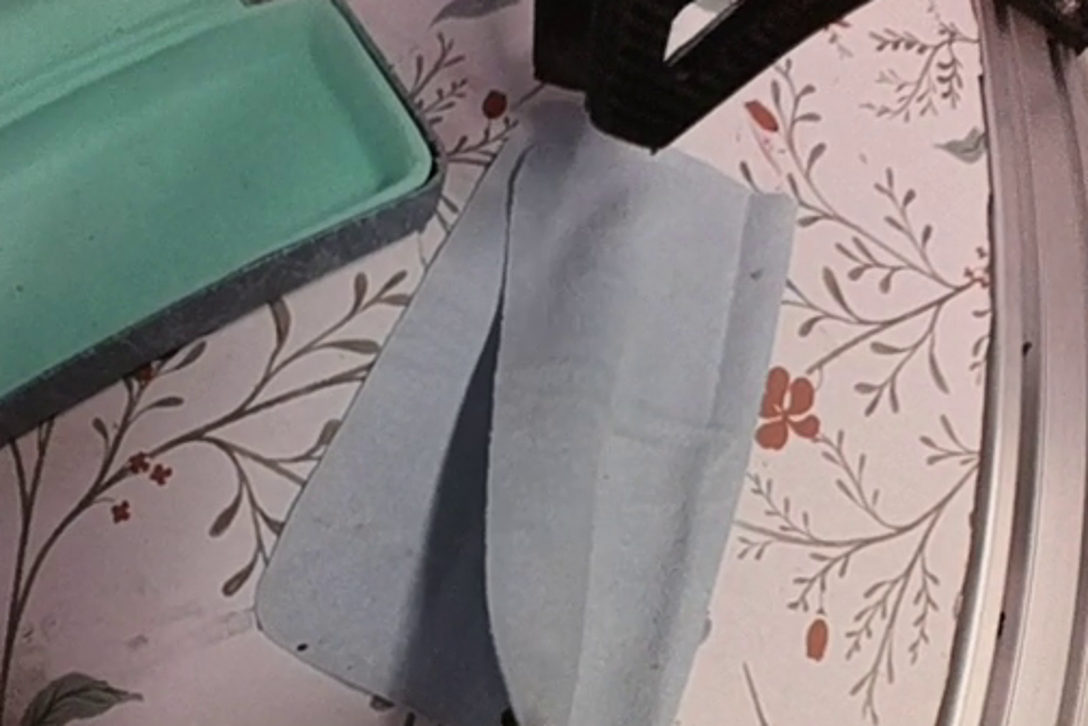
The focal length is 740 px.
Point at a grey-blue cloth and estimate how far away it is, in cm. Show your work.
Position in the image: (504, 539)
Edges: (378, 358), (730, 514)
Apparent span = √((730 - 378)² + (514 - 358)²) = 385 px
Physical span ≈ 7.4 cm
Depth = focal length × physical span / apparent span = 740 × 7.4 / 385 = 14.2 cm
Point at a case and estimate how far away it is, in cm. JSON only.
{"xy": [124, 132], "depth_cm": 13.9}
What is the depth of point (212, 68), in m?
0.145
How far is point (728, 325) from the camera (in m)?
0.152
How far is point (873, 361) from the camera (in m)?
0.159
